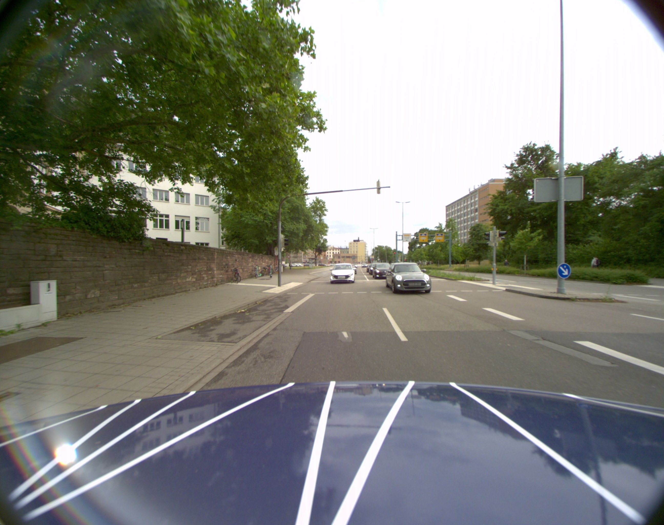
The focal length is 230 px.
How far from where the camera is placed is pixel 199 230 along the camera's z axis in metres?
35.2

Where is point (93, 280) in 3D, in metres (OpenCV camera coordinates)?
(-6.90, 0.43, 6.71)

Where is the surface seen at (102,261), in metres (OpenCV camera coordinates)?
(-6.87, -0.12, 6.94)

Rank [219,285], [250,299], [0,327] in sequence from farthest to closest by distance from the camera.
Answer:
[219,285] → [250,299] → [0,327]

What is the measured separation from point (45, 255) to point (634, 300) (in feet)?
65.1

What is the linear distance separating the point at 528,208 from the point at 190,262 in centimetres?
4028

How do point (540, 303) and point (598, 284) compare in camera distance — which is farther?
point (598, 284)

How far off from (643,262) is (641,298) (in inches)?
703

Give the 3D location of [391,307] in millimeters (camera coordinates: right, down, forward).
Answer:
(2076, 1502, 8310)

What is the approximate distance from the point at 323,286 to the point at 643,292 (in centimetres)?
1731

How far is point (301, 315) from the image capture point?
743 cm

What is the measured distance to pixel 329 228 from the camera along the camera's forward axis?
149 feet

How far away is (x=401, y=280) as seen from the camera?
1090cm

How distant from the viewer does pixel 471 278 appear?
1694 cm

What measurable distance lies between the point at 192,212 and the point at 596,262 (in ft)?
152

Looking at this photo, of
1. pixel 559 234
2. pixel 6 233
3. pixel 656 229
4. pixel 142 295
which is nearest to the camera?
pixel 6 233

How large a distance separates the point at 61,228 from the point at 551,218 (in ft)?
152

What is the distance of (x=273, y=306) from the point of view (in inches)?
357

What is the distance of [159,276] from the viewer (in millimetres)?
9302

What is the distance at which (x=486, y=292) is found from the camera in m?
11.6

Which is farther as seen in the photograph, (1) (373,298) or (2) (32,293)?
(1) (373,298)

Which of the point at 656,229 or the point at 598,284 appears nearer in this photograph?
the point at 598,284

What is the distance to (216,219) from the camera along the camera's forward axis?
108 ft
